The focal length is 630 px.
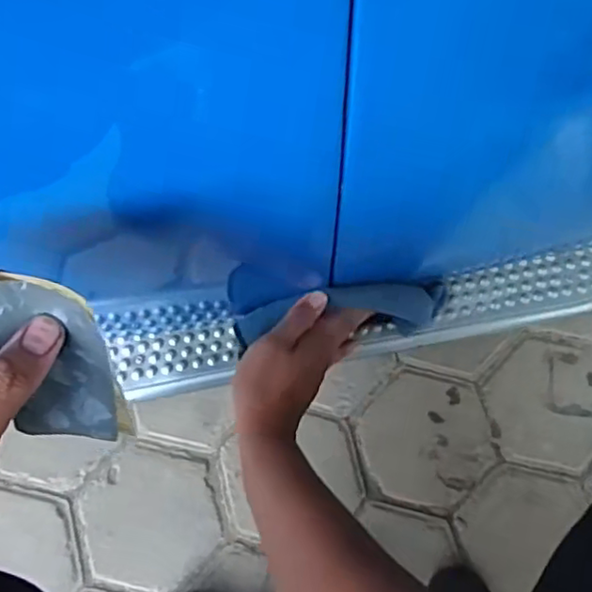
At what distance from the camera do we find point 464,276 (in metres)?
0.71

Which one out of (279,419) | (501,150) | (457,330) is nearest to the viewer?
(501,150)

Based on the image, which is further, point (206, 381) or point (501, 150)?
point (206, 381)

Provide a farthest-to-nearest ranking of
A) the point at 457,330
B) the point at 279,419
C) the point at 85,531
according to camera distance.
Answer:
the point at 85,531, the point at 457,330, the point at 279,419

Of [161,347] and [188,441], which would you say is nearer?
[161,347]

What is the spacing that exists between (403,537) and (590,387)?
36.1 centimetres

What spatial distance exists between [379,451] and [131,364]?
1.286ft

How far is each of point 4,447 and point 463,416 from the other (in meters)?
0.66

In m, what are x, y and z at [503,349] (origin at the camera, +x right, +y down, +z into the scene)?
(0.320, 0.086, 0.943)

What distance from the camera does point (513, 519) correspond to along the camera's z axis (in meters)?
0.88

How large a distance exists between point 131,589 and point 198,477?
17.0 centimetres

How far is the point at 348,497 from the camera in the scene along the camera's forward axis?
34.65 inches

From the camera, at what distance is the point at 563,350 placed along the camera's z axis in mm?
941

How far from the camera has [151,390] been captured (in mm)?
696

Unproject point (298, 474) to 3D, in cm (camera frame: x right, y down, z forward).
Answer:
(0.4, 15.1, 51.4)

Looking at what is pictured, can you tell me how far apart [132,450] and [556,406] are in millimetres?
630

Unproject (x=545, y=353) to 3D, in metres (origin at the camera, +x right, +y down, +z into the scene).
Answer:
(0.385, 0.094, 0.942)

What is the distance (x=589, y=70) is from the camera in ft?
1.05

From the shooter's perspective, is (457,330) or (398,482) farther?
(398,482)

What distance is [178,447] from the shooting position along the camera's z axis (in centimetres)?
91.0

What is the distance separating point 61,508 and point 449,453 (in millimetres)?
554

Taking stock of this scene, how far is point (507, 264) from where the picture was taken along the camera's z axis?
71.5 cm

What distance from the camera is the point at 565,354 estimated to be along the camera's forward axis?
939 mm
